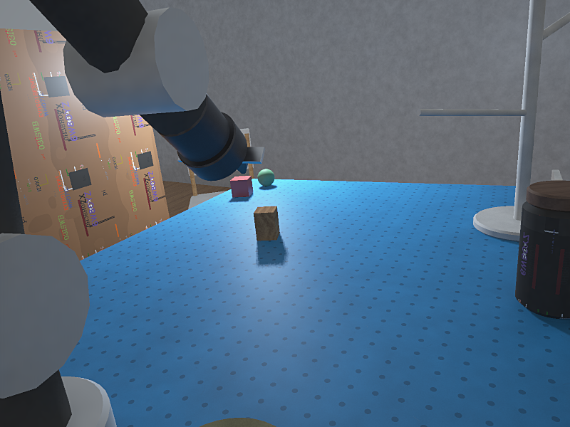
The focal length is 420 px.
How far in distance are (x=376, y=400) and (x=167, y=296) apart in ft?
1.01

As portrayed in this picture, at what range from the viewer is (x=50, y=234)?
100.8cm

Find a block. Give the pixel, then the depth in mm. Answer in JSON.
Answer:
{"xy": [266, 223], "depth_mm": 690}

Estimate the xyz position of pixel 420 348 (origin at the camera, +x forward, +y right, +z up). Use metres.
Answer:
(0.397, 0.127, -0.127)

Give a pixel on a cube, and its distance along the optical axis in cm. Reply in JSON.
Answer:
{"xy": [241, 186], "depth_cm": 96.8}

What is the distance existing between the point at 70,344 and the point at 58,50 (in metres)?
0.94

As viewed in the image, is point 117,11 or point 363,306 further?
point 363,306

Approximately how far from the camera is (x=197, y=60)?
1.399ft

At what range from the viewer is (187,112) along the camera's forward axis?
450 millimetres

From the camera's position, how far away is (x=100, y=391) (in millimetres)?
331

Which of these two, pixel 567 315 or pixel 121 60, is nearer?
pixel 121 60

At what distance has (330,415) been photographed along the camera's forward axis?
33.0 cm

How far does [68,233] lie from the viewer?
104.9 cm

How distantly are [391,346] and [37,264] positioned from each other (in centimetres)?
30.9

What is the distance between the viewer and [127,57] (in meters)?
0.37

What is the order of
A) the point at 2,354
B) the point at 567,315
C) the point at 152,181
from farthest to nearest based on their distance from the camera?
the point at 152,181, the point at 567,315, the point at 2,354

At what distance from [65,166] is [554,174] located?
2303 mm

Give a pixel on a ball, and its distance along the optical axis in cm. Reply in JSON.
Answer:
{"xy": [266, 177], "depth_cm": 102.7}

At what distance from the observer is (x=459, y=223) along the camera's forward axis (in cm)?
69.2

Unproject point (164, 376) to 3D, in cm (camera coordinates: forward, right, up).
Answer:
(39.4, -11.2, -15.2)
